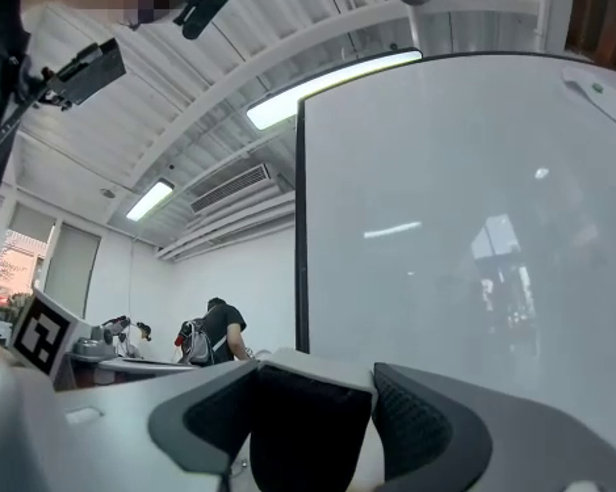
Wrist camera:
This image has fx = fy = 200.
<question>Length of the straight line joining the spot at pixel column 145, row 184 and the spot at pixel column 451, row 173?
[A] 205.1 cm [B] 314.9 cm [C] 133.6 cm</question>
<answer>[B] 314.9 cm</answer>
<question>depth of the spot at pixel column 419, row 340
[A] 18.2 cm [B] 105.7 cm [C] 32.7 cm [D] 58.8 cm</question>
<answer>[A] 18.2 cm</answer>
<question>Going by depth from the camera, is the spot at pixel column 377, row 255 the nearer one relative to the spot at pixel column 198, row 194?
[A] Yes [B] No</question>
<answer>[A] Yes</answer>
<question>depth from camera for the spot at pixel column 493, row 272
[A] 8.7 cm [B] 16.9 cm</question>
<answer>[B] 16.9 cm</answer>
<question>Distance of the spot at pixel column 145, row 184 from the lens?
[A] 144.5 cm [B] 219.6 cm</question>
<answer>[B] 219.6 cm</answer>
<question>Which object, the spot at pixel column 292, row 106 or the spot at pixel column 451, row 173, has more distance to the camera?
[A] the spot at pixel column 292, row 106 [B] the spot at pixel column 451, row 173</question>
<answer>[A] the spot at pixel column 292, row 106</answer>
